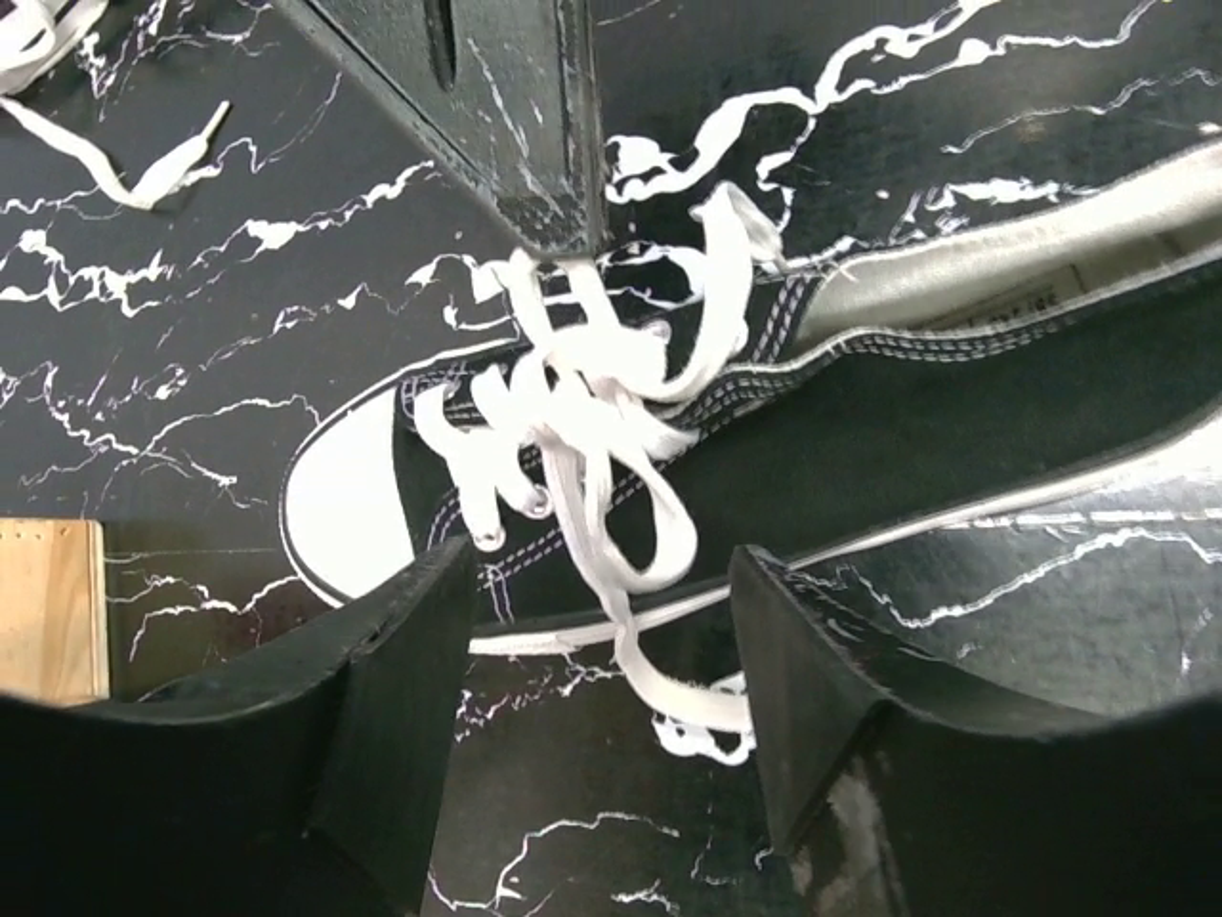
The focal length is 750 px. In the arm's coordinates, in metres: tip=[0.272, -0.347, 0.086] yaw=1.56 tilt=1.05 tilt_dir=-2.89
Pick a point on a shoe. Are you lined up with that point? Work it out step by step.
Shoe: pixel (31, 52)
Spot straight below the gripper: (666, 563)
Gap right in the image ≈ -0.325 m
Gap up in the image ≈ 0.238 m
Image right, in the arm's axes = (cos(yaw), sin(yaw)) = (cos(1.56), sin(1.56)) = (0.011, 1.000)
Image up, in the arm's axes = (-sin(yaw), cos(yaw)) = (-1.000, 0.011)
Move = gap right * image right + gap up * image up = -0.325 * (0.011, 1.000) + 0.238 * (-1.000, 0.011) = (-0.242, -0.322) m
Target = tip + move = (0.272, -0.347) + (-0.242, -0.322) = (0.030, -0.669) m
Distance to move = sqrt((-0.242)^2 + (-0.322)^2) = 0.403 m
Lined up (within 0.02 m)? 0.403 >= 0.02, so no
